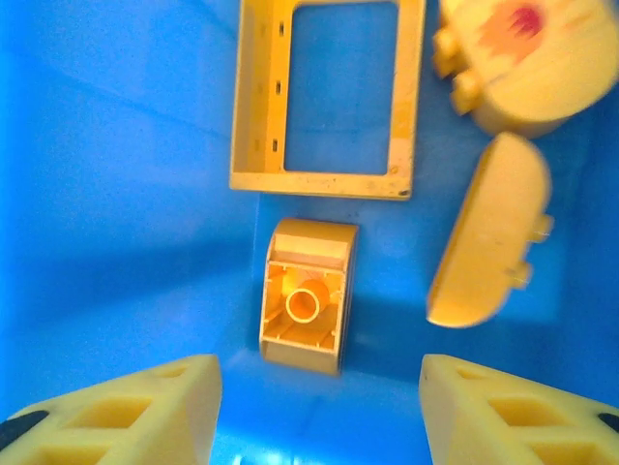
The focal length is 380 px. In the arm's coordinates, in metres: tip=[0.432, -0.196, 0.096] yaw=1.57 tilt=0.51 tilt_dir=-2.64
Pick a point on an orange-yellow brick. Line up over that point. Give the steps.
Orange-yellow brick: pixel (303, 295)
Where the gripper would land: (362, 315)
Gap right in the image ≈ -0.021 m
Gap up in the image ≈ 0.010 m
Image right, in the arm's axes = (cos(yaw), sin(yaw)) = (cos(1.57), sin(1.57)) = (0.001, 1.000)
Image up, in the arm's axes = (-sin(yaw), cos(yaw)) = (-1.000, 0.001)
Move = gap right × image right + gap up × image up = -0.021 × (0.001, 1.000) + 0.010 × (-1.000, 0.001) = (-0.010, -0.021) m
New position = tip + move = (0.432, -0.196) + (-0.010, -0.021) = (0.422, -0.217) m
Distance to move = √((-0.010)² + (-0.021)²) = 0.023 m
Lined up before the move (within 0.02 m)? 0.023 ≥ 0.02, so no
